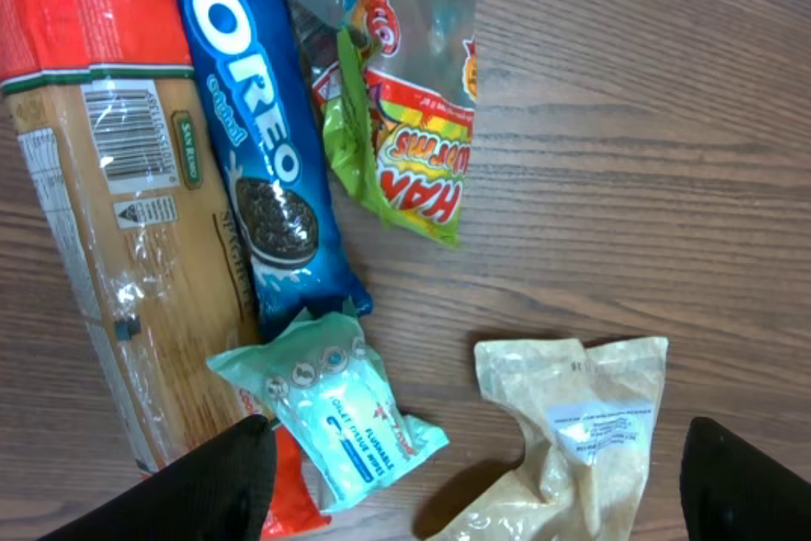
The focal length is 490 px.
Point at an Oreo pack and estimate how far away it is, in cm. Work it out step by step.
Position in the image: (265, 130)
Edges: (222, 168), (321, 142)
Apparent size = sqrt((321 - 222)^2 + (168 - 142)^2) = 102 px
Actual size ≈ 4.8 cm
Distance from the camera = focal length * actual size / apparent size = 490 * 4.8 / 102 = 23.1 cm
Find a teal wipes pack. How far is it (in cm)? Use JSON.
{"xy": [314, 374], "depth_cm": 23.8}
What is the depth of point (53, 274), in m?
0.24
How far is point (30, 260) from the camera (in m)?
0.24
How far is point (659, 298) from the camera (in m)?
0.33
